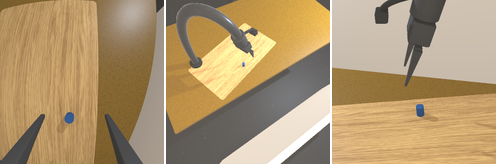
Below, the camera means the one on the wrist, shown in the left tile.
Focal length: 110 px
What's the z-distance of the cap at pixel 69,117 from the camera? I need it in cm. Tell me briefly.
In this image, the depth of the cap at pixel 69,117 is roughly 24.3 cm.

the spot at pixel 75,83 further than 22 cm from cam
Yes.

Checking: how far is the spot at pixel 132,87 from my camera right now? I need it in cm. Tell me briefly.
From where the picture was taken, the spot at pixel 132,87 is about 28.6 cm away.

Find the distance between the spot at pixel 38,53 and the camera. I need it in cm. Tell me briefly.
The camera sees the spot at pixel 38,53 at a depth of 28.1 cm.

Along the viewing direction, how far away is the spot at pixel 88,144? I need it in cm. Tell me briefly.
From the viewpoint of this photo, the spot at pixel 88,144 is 26.9 cm away.

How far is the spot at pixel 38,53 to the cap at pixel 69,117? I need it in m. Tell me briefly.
The distance from the spot at pixel 38,53 to the cap at pixel 69,117 is 0.186 m.

